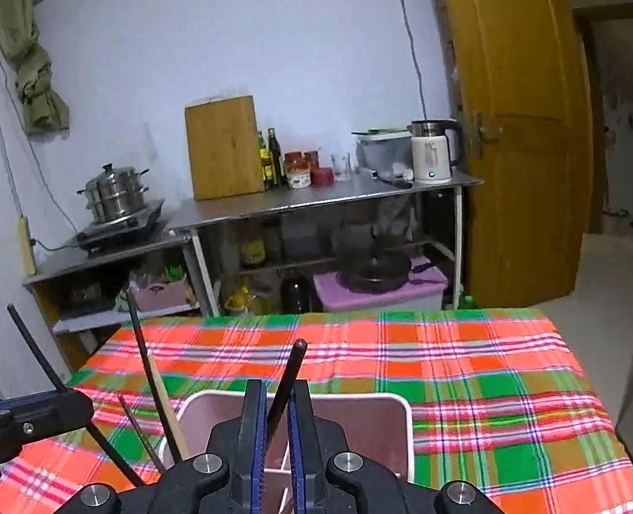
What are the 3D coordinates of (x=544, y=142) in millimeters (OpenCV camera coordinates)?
(1087, -570, 1424)

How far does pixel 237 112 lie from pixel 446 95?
1024 mm

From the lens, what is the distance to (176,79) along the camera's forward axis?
4.692 feet

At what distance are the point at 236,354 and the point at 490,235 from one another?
1.375 m

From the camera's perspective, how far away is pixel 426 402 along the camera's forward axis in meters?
0.362

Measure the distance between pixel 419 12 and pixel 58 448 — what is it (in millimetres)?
2049

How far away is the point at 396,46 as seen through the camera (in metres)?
1.520

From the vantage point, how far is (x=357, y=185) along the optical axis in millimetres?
1422

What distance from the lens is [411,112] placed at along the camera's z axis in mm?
1641

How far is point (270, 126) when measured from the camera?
157.0 centimetres

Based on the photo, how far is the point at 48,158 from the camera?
54.83 inches

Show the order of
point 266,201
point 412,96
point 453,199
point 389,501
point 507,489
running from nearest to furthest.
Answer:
point 389,501
point 507,489
point 266,201
point 453,199
point 412,96

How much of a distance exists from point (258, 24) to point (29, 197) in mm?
1268

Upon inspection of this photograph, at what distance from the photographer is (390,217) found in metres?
1.651

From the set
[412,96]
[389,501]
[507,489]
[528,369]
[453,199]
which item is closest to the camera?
[389,501]

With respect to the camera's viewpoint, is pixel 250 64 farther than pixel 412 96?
No

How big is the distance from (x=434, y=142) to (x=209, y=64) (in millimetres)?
1017

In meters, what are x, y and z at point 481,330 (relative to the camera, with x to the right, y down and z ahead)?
(0.246, 0.101, 0.492)

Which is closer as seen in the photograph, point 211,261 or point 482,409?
point 482,409

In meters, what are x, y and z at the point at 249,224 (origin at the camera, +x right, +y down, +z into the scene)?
(-0.293, -0.144, 1.584)

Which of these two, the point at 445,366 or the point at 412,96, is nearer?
the point at 445,366

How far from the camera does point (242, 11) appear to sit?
1.371 meters

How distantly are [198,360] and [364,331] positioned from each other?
0.249 metres
